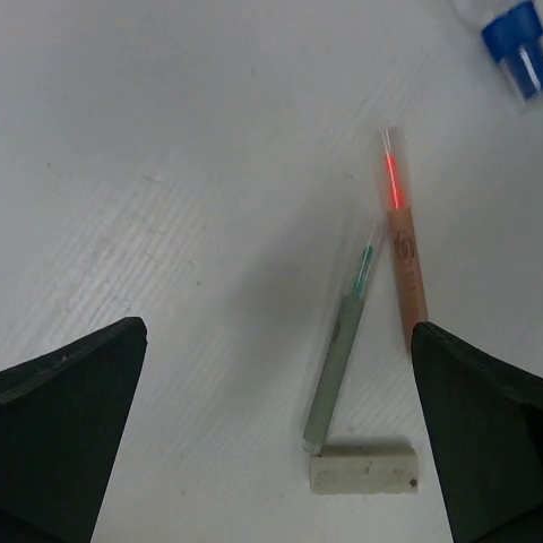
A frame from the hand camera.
Operator: Given the beige eraser block seen at (364, 466) and the orange pen seen at (404, 266), which one is farther from the end-effector's fingertips?
Robot: the beige eraser block
Operator: Measured from the beige eraser block seen at (364, 466), is the green pen seen at (338, 352) up or down in the camera frame?
Robot: up
Operator: Quick check: is the hand left or right of the green pen seen at (338, 352) in the frame?
Robot: left
